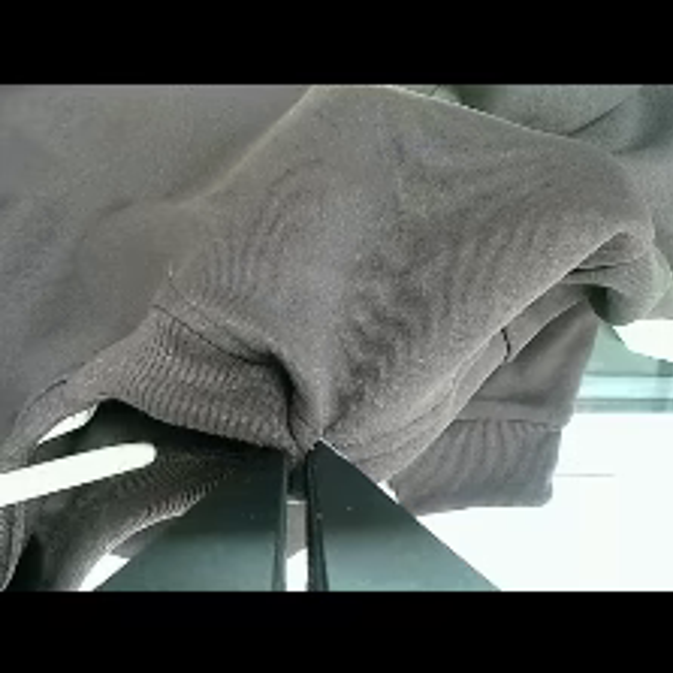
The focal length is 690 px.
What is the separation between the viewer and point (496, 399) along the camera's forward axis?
401mm

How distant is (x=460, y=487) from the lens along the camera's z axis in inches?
16.16

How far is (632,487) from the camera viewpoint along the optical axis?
0.44 m

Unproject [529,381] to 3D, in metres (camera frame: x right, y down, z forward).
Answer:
(0.110, 0.026, 0.402)

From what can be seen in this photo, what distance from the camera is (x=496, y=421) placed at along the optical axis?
1.318 ft

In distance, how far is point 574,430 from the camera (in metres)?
0.42

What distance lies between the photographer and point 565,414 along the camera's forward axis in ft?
1.32

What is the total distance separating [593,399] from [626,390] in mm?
20

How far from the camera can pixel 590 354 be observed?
1.328 feet

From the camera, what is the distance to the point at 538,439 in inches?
16.00

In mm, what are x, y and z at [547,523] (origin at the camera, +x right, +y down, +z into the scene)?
(132, 118, 438)

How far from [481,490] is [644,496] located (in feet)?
0.36

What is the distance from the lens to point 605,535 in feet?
1.46

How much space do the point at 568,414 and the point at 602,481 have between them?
6.3cm

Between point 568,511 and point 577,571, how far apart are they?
0.144ft

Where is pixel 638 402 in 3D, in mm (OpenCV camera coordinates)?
(180, 40, 426)

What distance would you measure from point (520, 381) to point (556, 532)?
0.11 meters

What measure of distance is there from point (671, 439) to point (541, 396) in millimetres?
97
